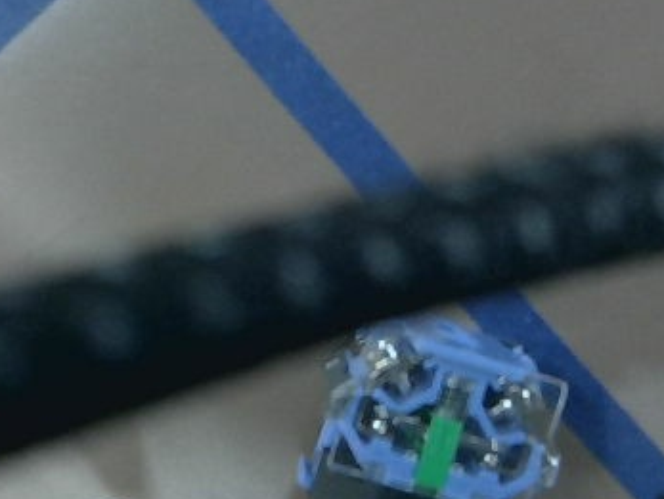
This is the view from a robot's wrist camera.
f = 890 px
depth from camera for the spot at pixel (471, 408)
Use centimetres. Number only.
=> 14.3
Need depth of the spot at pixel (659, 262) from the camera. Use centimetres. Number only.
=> 16.6
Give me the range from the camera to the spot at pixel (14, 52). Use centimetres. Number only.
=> 15.7
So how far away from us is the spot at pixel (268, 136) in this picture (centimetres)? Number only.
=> 16.1
